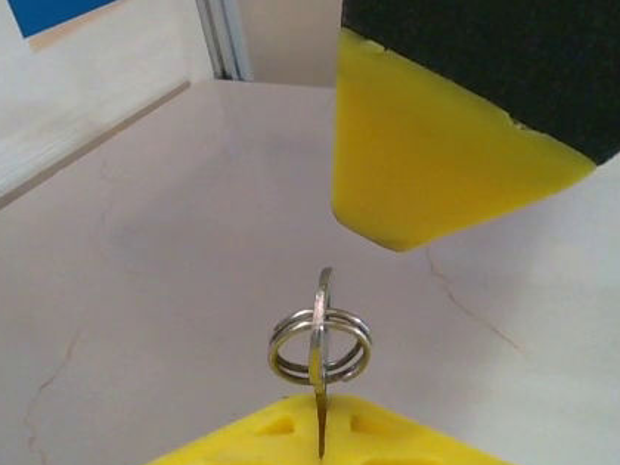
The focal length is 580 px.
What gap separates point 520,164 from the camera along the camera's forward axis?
0.072 m

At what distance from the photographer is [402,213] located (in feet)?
0.292

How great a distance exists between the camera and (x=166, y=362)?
36.1 centimetres

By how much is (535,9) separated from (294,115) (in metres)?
0.578

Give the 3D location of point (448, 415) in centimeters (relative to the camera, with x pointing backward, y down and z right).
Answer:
(-30.0, 9.4, 7.1)

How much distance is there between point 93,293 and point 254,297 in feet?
0.413

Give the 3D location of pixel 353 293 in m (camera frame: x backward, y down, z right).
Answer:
(-0.385, 0.040, 0.029)

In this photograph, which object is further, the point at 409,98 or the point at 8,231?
the point at 8,231

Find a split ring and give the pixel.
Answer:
[279,350]

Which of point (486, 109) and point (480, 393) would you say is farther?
point (480, 393)

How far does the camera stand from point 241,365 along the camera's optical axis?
0.349 metres

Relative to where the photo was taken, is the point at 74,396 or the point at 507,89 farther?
the point at 74,396

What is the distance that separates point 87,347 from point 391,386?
0.659 feet

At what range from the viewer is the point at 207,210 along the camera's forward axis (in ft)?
1.632

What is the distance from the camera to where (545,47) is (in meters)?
0.064

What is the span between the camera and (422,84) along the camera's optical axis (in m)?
0.070

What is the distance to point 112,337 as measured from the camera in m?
0.387

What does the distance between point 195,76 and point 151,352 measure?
0.510 metres
